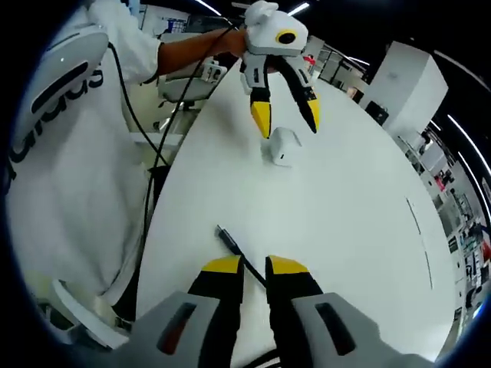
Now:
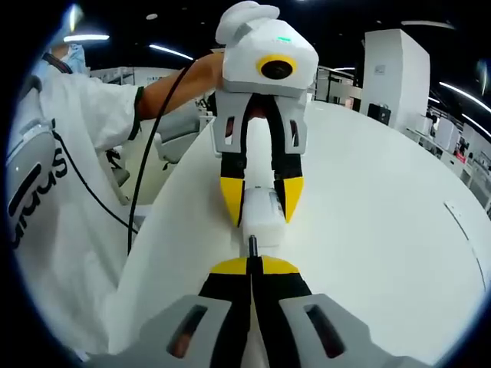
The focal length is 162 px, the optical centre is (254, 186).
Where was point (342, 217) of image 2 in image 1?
[329, 167]
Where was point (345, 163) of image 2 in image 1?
[336, 137]
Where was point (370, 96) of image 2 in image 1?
[375, 95]
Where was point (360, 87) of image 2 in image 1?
[368, 83]
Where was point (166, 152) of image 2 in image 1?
[166, 91]
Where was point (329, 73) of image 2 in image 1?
[341, 59]
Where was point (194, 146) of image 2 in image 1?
[218, 88]
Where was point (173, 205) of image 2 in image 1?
[211, 127]
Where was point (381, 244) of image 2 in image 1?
[353, 193]
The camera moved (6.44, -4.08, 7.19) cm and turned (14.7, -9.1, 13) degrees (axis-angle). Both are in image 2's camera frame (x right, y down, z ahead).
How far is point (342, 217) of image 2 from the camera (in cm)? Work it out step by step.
Match in image 1: (329, 167)
Lens distortion: too large to triangulate
Estimated depth ≈ 17.5 cm
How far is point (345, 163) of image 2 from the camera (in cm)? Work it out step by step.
Match in image 1: (336, 137)
Lens distortion: too large to triangulate
Estimated depth ≈ 29.3 cm
